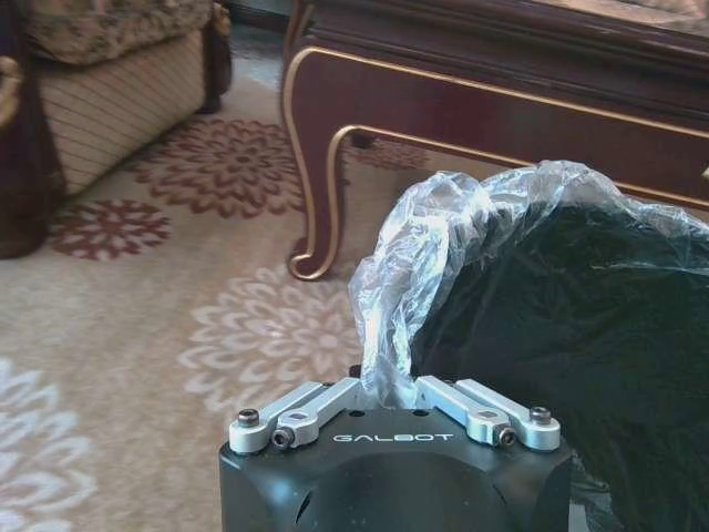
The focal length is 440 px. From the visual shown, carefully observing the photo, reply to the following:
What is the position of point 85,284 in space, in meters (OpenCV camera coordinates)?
(-0.462, 0.021, 0.741)

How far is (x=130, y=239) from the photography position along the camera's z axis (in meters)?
0.852

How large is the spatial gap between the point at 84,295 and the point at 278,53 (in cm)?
179.9

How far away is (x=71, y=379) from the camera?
59.7 cm

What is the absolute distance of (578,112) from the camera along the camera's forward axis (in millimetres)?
590

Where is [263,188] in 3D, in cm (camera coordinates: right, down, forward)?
(-23.2, -20.7, 108.8)

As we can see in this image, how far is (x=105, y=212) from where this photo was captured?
90.6cm

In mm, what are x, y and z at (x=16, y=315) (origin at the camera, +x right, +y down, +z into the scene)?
(-522, 67, 664)

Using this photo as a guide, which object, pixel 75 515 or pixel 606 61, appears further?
pixel 606 61

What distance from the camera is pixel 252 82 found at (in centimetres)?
171.8

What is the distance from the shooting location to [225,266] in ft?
2.750

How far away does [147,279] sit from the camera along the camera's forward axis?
773mm

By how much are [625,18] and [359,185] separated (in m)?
0.756

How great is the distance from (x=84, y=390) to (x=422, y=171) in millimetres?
1050

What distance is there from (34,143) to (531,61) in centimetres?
77.8

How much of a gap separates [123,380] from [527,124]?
0.673 metres

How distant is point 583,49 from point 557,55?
29 millimetres

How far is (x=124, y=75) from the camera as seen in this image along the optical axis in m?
0.913

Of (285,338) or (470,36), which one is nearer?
(470,36)

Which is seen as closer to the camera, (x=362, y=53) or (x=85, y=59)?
(x=362, y=53)

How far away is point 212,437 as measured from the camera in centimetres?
56.7

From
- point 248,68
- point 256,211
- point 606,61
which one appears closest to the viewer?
point 606,61

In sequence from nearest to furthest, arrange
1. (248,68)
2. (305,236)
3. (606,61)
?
(606,61) → (305,236) → (248,68)
